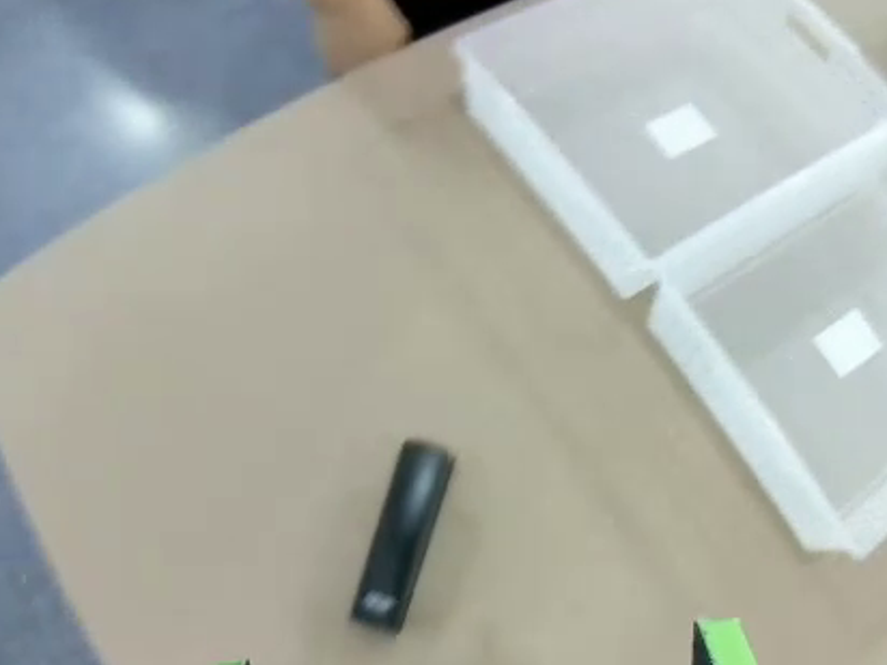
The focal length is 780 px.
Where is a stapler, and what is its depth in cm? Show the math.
Pixel: (403, 536)
Edges: (374, 626), (431, 443)
Apparent span = sqrt((431 - 374)**2 + (626 - 443)**2) = 192 px
Physical span ~ 11.1 cm
Depth = focal length * physical span / apparent span = 780 * 11.1 / 192 = 45.1 cm
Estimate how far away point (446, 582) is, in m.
0.48
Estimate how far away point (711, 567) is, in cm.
48.1
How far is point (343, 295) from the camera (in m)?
0.53
